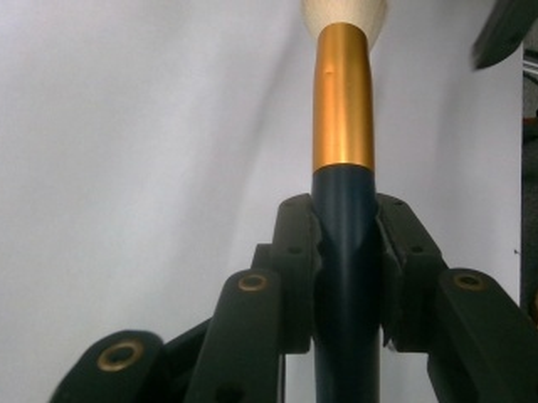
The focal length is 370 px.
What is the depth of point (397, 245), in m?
0.073
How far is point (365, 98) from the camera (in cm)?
9.0
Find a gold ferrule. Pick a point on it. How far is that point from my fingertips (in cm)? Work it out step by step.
Where the fingertips would meet: at (337, 225), depth ≈ 11.4 cm
Gold ferrule: at (342, 79), depth ≈ 9.0 cm
Ahead = object depth - fingertip depth = 9.0 - 11.4 = -2.4 cm
Right of the fingertips ≈ -0.1 cm
Down from the fingertips ≈ -3.8 cm
Total distance = √(ahead² + right² + down²) = √((-2.4)² + (-0.1)² + (-3.8)²) = 4.5 cm
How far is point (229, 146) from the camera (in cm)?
17.3
